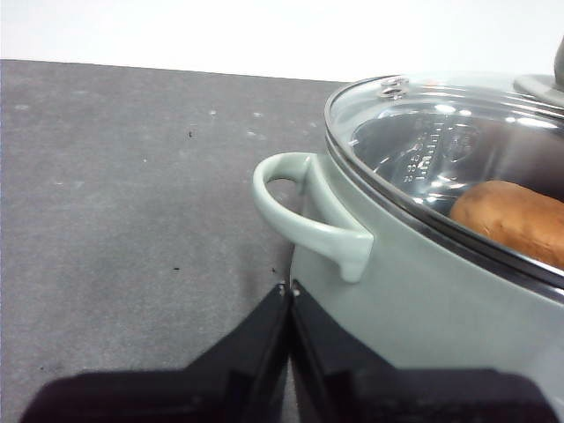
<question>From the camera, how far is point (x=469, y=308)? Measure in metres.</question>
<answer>0.141</answer>
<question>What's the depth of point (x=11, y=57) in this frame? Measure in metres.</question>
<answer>0.665</answer>
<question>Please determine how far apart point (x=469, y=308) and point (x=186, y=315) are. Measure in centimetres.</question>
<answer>18.7</answer>
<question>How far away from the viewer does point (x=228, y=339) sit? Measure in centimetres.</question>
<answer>9.1</answer>
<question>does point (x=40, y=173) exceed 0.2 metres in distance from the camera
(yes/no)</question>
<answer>Yes</answer>
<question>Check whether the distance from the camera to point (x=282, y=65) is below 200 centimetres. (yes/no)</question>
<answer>Yes</answer>
